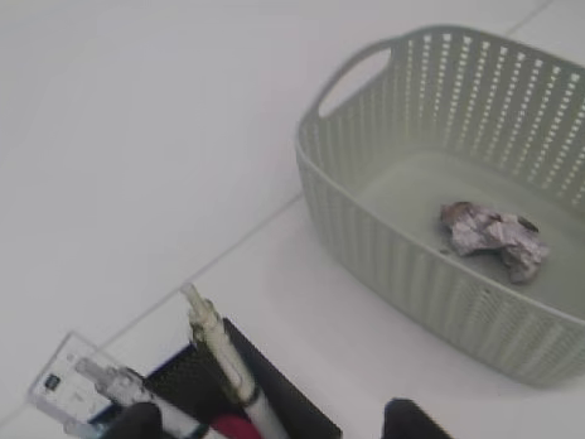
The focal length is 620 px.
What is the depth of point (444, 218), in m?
0.391
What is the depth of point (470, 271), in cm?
27.9
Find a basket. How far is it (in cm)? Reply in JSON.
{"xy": [475, 116], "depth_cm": 40.7}
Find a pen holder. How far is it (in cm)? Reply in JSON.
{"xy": [184, 379], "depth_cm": 26.7}
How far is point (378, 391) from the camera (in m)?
0.353
